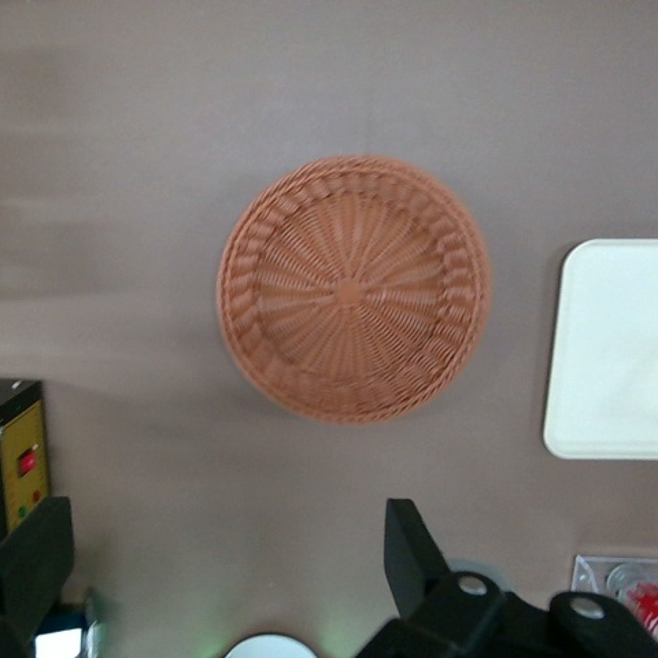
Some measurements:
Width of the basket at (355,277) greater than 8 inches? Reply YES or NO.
YES
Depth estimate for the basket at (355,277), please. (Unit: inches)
About 24.0 inches
